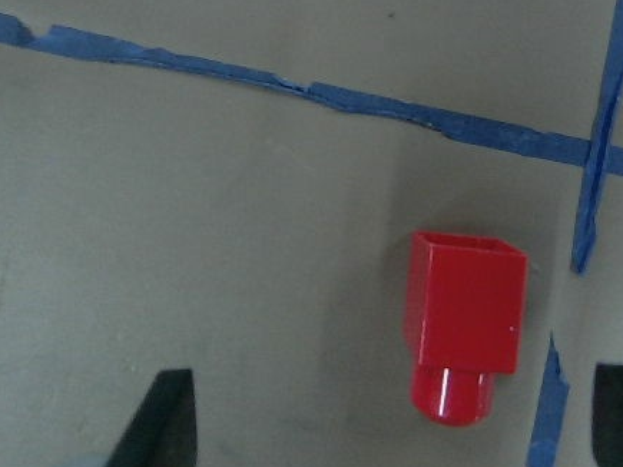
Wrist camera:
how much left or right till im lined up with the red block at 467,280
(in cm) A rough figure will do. 3 cm to the right
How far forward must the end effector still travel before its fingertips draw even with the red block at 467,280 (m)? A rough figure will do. 0.04 m
